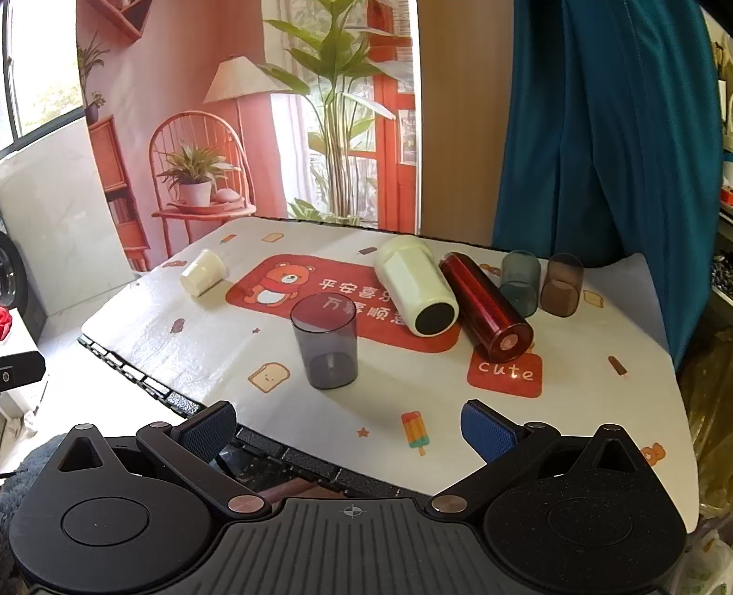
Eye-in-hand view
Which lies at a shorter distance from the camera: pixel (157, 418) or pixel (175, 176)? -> Pixel (157, 418)
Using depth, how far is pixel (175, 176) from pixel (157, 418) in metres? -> Around 0.948 m
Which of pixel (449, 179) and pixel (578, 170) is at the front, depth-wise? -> Pixel (578, 170)
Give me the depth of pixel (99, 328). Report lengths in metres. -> Around 0.488 m
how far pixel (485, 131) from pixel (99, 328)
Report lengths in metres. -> Around 0.828 m
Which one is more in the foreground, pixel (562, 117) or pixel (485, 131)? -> Pixel (562, 117)
